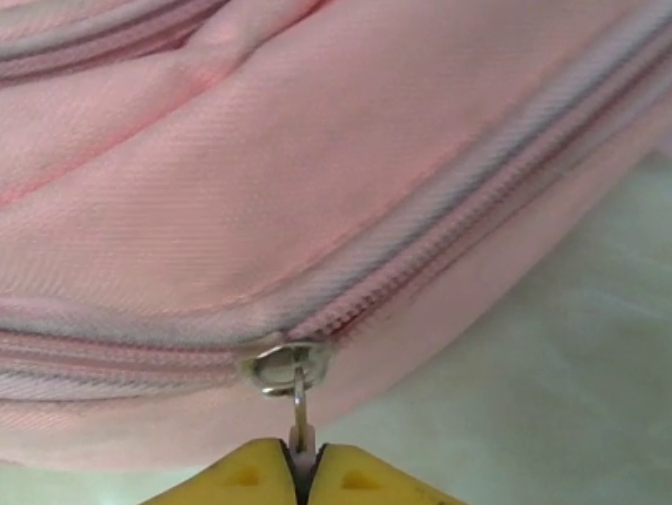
The range from the camera to the surface at (418, 223) is 129mm.
The depth at the surface at (239, 266) is 128mm.
The distance from the camera to the surface at (613, 319) comes out to 166mm.
Comparing the surface at (279, 296) with the surface at (453, 387), the object at greater depth is the surface at (453, 387).
In this photo, of the surface at (155, 487) and the surface at (332, 240), the more distant one is the surface at (155, 487).
